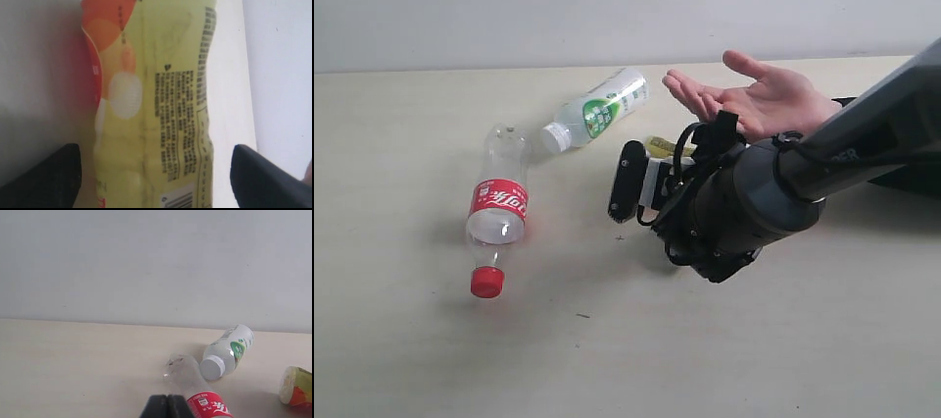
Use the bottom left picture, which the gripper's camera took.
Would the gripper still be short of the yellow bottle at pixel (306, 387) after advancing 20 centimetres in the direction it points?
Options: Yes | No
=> Yes
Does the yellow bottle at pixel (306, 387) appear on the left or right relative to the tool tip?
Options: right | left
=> right
